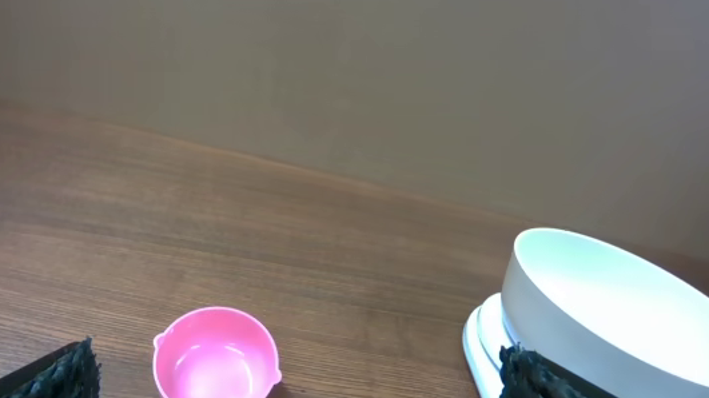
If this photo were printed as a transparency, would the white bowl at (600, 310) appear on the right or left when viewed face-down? left
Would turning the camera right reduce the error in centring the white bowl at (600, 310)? yes
